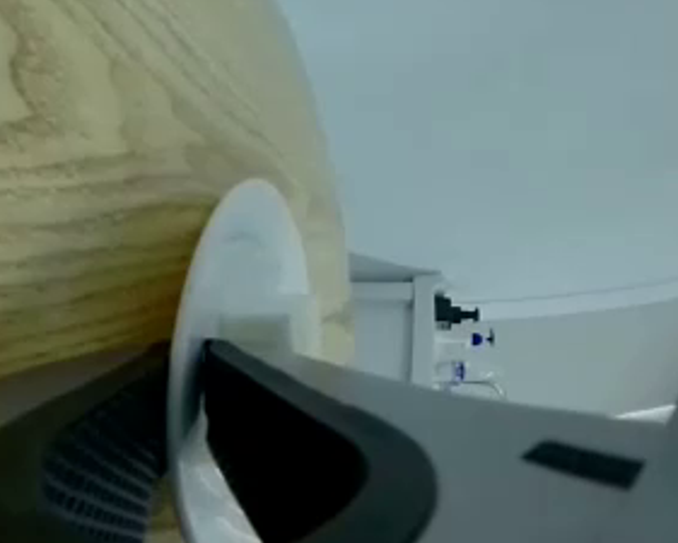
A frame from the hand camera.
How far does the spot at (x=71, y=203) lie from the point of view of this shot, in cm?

6.7 cm

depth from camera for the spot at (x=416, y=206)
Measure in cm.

80.9 cm

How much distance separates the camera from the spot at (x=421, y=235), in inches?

34.6 in

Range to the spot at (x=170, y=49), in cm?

10.1 cm

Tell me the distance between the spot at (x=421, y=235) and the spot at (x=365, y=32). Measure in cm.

48.0 cm

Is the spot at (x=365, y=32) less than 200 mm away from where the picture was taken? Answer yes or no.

no

